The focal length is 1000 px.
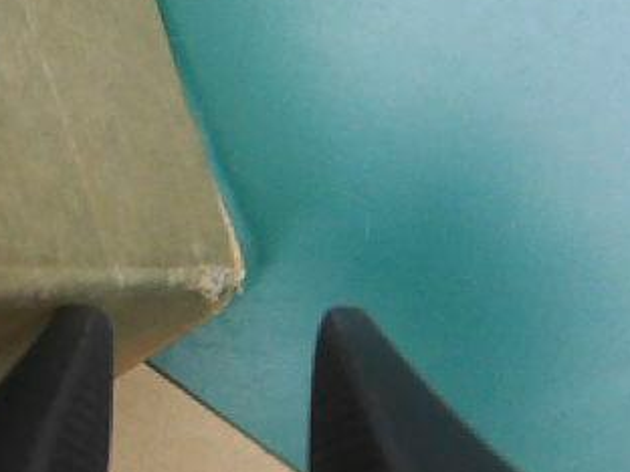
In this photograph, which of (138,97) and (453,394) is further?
(453,394)

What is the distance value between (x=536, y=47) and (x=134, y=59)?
9.5 centimetres

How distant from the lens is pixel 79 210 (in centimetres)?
13.3

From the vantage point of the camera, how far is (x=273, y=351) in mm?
248

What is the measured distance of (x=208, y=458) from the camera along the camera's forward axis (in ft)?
0.825

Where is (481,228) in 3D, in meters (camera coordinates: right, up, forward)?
(0.038, 0.002, 0.239)

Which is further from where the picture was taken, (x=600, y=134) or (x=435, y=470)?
(x=600, y=134)

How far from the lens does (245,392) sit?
250 mm

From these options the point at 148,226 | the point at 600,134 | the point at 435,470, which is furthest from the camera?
the point at 600,134

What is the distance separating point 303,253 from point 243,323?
0.91 inches

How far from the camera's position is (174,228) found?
180 mm

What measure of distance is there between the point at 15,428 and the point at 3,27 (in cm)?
6.2

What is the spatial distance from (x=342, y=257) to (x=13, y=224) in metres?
0.139

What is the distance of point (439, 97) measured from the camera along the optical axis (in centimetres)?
23.8

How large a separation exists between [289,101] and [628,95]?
0.076 meters

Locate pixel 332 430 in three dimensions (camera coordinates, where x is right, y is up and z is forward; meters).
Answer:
(0.002, -0.020, 0.109)

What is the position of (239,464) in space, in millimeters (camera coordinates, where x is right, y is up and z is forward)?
(-19, -55, 251)

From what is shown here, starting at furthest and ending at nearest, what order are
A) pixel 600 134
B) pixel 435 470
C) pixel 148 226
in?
pixel 600 134 > pixel 148 226 > pixel 435 470

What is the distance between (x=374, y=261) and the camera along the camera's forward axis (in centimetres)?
24.3

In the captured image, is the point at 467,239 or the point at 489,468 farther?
the point at 467,239

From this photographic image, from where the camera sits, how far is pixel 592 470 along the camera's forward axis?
24.1 centimetres

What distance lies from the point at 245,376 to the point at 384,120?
7.1 cm

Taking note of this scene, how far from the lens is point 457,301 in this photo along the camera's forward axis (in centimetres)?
24.1
